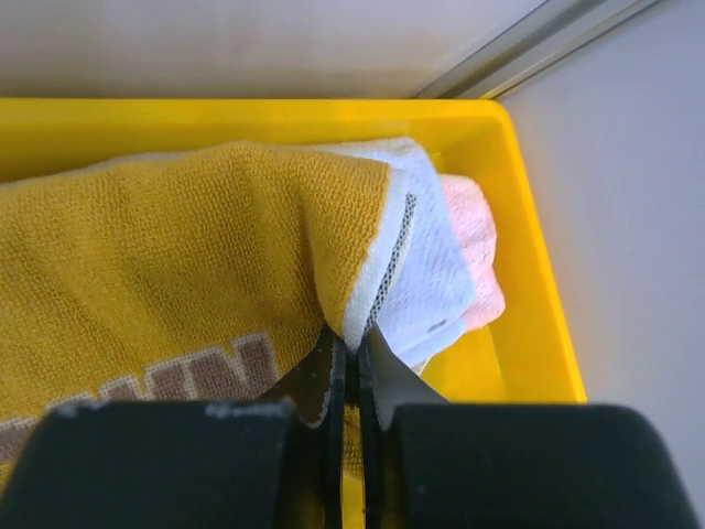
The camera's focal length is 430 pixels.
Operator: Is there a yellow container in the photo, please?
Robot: Yes, there is a yellow container in the photo.
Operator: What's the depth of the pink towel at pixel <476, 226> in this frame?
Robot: 306mm
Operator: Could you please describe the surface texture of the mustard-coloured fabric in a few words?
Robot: Looped, terry-like texture
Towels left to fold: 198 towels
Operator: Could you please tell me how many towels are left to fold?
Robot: There are 198 towels left to fold.
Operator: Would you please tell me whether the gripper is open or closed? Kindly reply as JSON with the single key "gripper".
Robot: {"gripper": "closed"}
